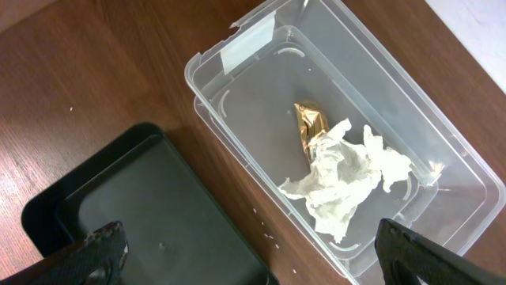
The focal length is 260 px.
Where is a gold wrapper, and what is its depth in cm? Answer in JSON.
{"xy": [311, 119], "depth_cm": 33.1}
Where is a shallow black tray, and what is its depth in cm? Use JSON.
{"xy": [136, 186], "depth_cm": 33.6}
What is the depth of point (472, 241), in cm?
25.1
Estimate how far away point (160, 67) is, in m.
0.360
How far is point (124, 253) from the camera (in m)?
0.095
